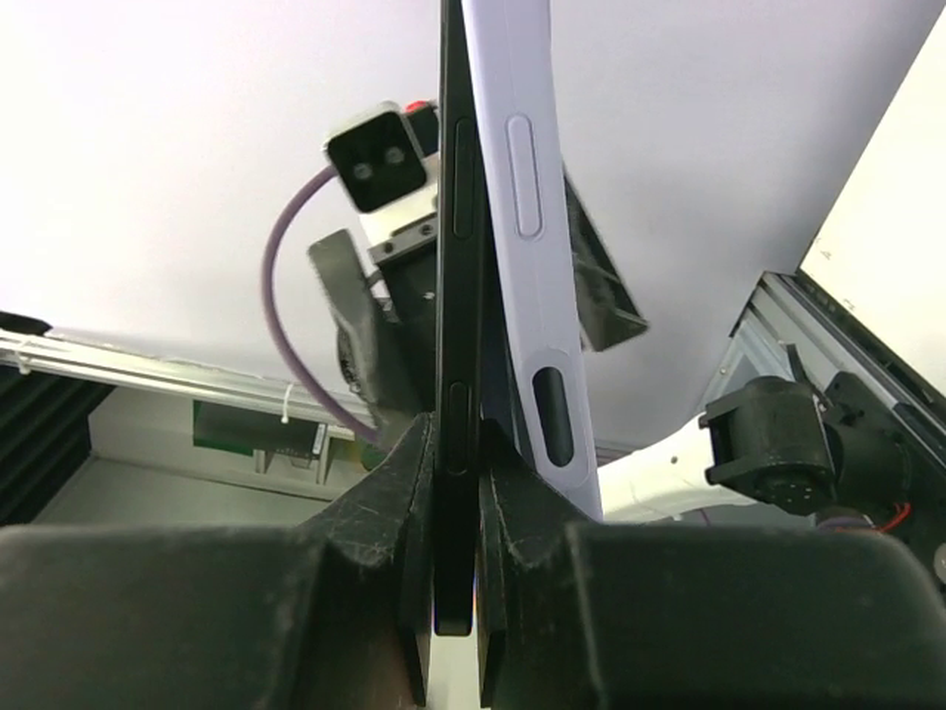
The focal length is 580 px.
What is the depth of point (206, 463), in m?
3.159
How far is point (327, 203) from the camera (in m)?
0.633
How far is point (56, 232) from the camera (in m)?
0.668
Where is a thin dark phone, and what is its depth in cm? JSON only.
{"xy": [464, 222], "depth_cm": 9.7}
